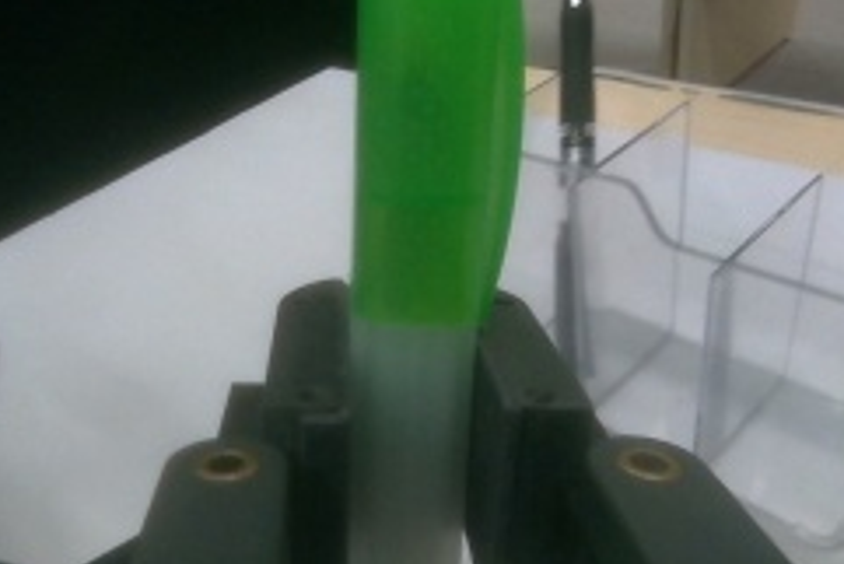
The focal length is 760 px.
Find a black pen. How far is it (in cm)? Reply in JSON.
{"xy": [579, 96], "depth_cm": 25.4}
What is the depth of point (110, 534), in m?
0.27
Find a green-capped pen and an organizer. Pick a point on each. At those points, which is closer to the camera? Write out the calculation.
Green-capped pen: at (439, 106), depth: about 7.3 cm
Organizer: at (765, 246), depth: about 20.7 cm
Depths: 7.3 < 20.7
Closer to the camera: green-capped pen
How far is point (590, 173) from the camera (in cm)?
20.7
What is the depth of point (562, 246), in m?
0.23
